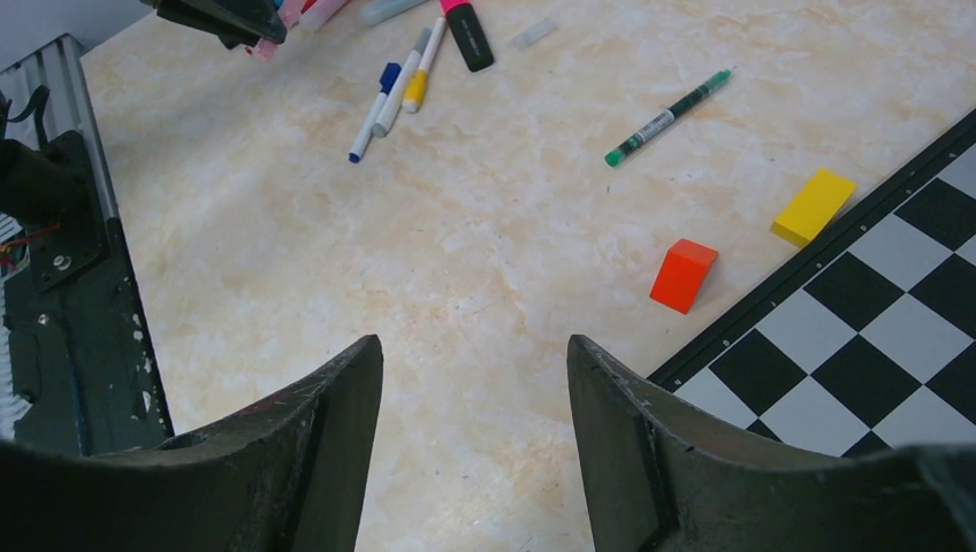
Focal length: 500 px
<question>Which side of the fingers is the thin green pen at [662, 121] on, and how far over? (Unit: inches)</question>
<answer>Should be 5.2 in to the right.</answer>
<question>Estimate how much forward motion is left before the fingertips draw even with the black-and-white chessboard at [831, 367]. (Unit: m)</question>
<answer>0.051 m ahead.</answer>
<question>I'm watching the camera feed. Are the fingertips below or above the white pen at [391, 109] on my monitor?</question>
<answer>In the picture, the fingertips are below the white pen at [391, 109].</answer>
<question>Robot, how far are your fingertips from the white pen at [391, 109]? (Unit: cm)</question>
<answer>The gap is 34.1 cm.</answer>
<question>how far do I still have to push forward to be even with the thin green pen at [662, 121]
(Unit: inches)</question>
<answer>9.6 in ahead.</answer>
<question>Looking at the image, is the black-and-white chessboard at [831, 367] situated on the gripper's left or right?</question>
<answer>I'd say right.</answer>
